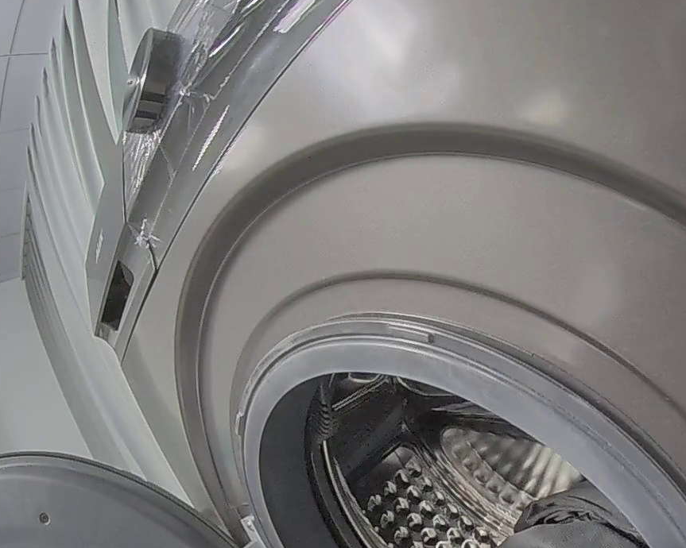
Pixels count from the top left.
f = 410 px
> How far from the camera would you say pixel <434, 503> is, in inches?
19.0 inches
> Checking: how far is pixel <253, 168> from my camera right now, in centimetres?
19.2 centimetres
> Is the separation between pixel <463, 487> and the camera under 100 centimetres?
yes
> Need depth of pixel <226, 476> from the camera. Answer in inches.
12.8 inches
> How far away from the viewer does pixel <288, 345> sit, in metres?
0.208 metres
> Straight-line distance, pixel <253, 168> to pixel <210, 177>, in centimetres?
3.5 centimetres
